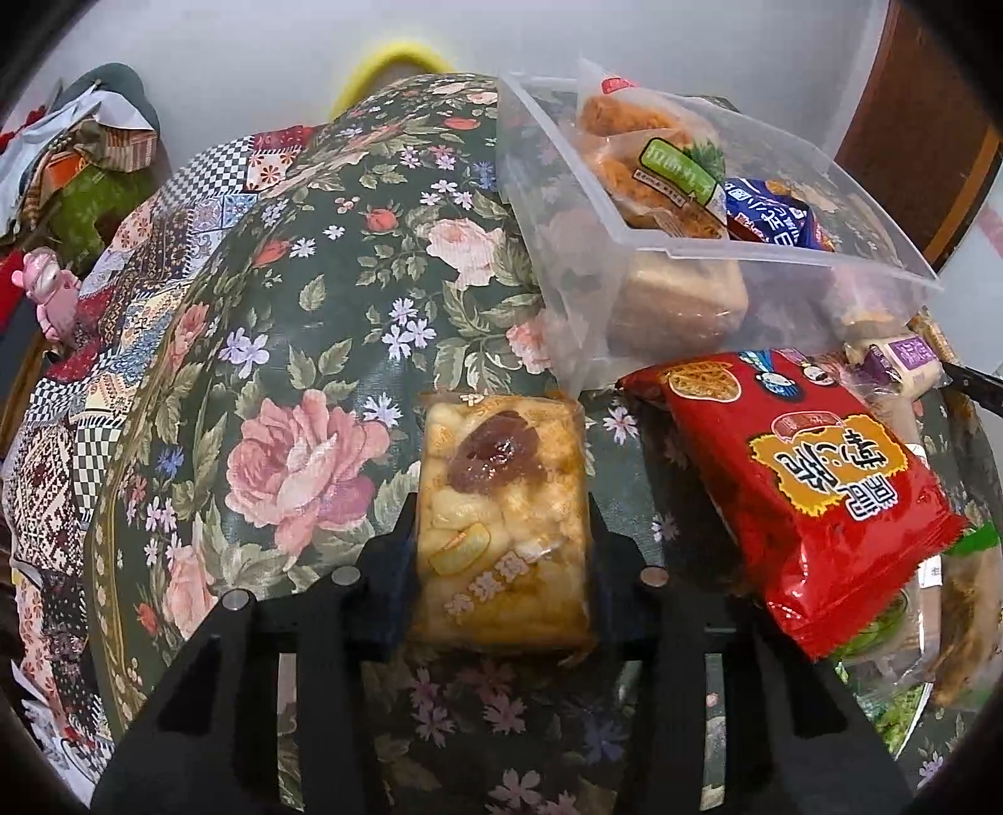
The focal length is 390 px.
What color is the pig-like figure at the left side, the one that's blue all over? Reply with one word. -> Pink
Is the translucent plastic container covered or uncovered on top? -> Uncovered, with no lid on
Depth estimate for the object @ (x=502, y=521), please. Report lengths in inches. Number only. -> 3.8
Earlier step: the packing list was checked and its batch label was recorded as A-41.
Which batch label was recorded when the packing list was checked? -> The recorded batch label was A-41.
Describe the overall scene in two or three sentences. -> A black gripper is positioned over a surface covered with a dark green floral cloth, with a clear-wrapped food item between its jaws. To the right are a translucent plastic container holding packaged foods, a shiny red snack bag and several other packages. Patchwork fabric and a pile of assorted items are visible on the left, in front of a pale wall.
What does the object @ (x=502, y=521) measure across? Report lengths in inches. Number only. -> 1.8
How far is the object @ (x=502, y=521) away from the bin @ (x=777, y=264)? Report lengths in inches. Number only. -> 4.1
